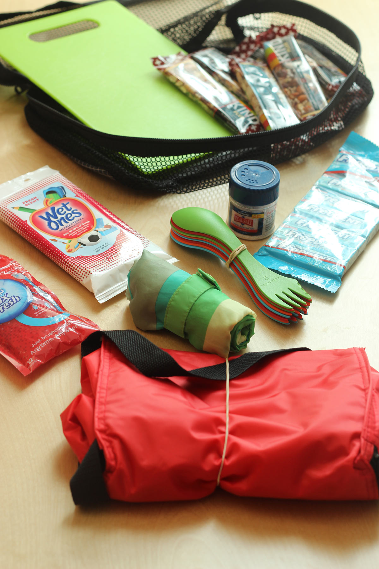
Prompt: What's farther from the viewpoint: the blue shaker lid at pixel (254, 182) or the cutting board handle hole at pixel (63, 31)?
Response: the cutting board handle hole

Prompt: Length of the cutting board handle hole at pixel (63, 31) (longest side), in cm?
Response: around 9.6cm

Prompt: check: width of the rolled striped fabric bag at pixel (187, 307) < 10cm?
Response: yes

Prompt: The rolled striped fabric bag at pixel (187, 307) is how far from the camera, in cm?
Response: around 58.1cm

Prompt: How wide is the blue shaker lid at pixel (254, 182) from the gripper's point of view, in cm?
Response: around 4.7cm

